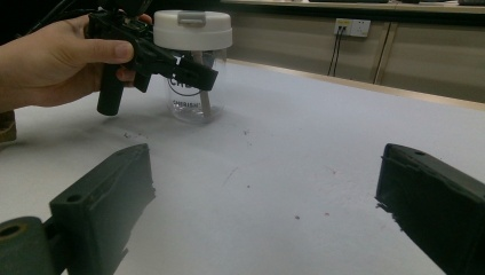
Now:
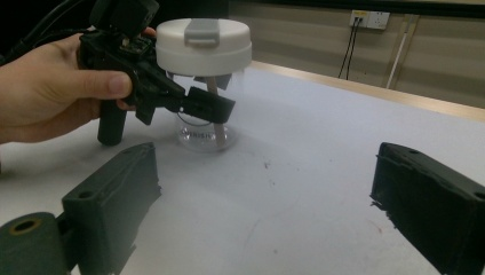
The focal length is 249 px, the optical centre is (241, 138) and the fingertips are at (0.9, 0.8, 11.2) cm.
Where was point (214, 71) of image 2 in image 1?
[201, 47]
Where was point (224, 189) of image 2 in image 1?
[209, 149]
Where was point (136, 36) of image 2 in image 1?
[136, 18]
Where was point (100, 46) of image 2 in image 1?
[106, 21]
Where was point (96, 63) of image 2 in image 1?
[103, 35]
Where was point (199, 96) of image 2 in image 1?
[188, 65]
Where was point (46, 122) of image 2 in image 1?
[58, 86]
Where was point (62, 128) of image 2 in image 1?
[71, 95]
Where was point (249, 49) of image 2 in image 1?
[230, 32]
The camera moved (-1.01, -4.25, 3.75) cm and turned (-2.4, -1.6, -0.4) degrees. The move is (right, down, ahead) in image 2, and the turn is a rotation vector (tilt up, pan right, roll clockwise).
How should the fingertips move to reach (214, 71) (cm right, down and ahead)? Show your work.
In image 1: (201, 47)
Lens distortion: small
With the camera's turn undone = (201, 47) rotated by (2.4, 1.6, 0.4) degrees = (208, 35)
Shift in y = 35 - 71 = -36 px
Pixels from centre = 35 - 138 = -103 px
Depth = (focal length · move down - pixels from centre · move ahead) / shift = (249 · (-4.25) - (-103) · 3.75) / (-36) = (-1058.25 - (-386.25)) / (-36) = -672 / (-36) = 18.7 cm
Right of the camera = (x - centre x) · depth / focal length = (214 - 241) · 18.7 / 249 = -2.0 cm
Down from the camera = (y - centre y) · depth / focal length = (71 - 138) · 18.7 / 249 = -5.0 cm
From the fingertips = (right, down, depth) - fingertips = (-2.0, -5.0, 18.7) - (0.9, 0.8, 11.2) = (-2.9, -5.8, 7.5) cm
Between the fingers? no
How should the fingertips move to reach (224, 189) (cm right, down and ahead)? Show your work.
In image 1: (209, 149)
Lens distortion: small
With the camera's turn undone = (209, 149) rotated by (2.4, 1.6, 0.4) degrees = (216, 138)
Shift in y = 138 - 189 = -51 px
Pixels from centre = 138 - 138 = 0 px
Depth = (focal length · move down - pixels from centre · move ahead) / shift = (249 · (-4.25) - 0 · 3.75) / (-51) = (-1058.25 - 0) / (-51) = -1058.25 / (-51) = 20.8 cm
Right of the camera = (x - centre x) · depth / focal length = (224 - 241) · 20.8 / 249 = -1.4 cm
Down from the camera = (y - centre y) · depth / focal length = (189 - 138) · 20.8 / 249 = 4.3 cm
From the fingertips = (right, down, depth) - fingertips = (-1.4, 4.3, 20.8) - (0.9, 0.8, 11.2) = (-2.3, 3.5, 9.6) cm
Between the fingers? no
